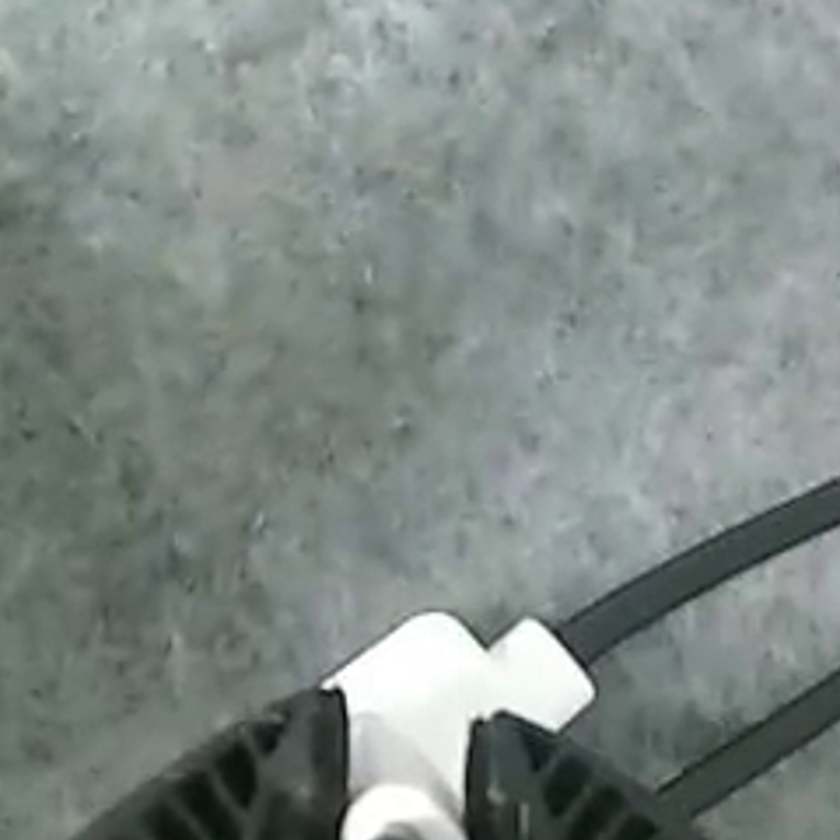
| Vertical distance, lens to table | 0.182 m |
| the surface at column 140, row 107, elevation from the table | 0.000 m |
